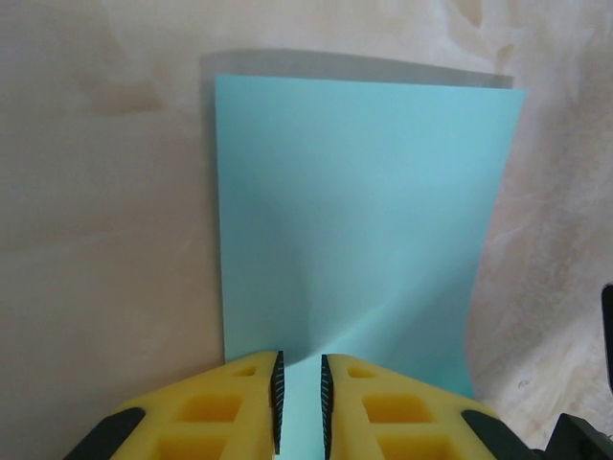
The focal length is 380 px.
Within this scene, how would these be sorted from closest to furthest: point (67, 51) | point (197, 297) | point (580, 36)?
1. point (67, 51)
2. point (197, 297)
3. point (580, 36)

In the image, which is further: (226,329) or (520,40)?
(520,40)

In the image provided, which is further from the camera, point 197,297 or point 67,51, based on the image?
point 197,297

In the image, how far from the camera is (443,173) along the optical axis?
107 millimetres

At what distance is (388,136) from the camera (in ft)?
0.302

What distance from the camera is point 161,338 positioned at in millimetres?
76

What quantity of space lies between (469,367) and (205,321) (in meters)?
0.125

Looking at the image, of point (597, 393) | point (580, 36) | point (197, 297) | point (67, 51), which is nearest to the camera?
point (67, 51)

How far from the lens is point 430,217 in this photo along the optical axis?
11.0 cm

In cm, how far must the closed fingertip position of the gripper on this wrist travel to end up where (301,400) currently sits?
1.4

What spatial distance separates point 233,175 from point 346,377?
0.152 feet

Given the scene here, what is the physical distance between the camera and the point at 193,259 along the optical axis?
7.5cm

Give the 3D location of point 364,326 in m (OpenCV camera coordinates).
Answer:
(0.018, 0.027, 0.108)

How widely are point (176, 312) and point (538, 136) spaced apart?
0.133 meters

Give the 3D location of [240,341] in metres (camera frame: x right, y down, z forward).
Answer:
(-0.014, 0.025, 0.086)

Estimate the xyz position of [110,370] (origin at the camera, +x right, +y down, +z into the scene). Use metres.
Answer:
(-0.037, 0.026, 0.072)

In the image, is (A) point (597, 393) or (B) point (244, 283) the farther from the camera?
(A) point (597, 393)

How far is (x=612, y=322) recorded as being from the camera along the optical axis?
11.9 cm

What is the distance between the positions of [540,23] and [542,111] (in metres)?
0.029

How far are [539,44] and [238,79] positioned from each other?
0.338ft

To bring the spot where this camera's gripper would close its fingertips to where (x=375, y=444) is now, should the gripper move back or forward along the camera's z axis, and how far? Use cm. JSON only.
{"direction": "back", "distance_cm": 3.8}

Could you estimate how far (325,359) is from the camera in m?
0.088

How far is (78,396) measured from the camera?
0.229ft

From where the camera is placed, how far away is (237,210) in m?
0.076

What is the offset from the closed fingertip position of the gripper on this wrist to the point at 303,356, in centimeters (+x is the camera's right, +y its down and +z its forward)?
(0.0, -0.2, 0.4)

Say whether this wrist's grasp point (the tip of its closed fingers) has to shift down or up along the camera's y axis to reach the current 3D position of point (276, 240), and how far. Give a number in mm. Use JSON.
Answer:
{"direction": "up", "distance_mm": 33}

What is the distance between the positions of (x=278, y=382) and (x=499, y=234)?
0.099 metres
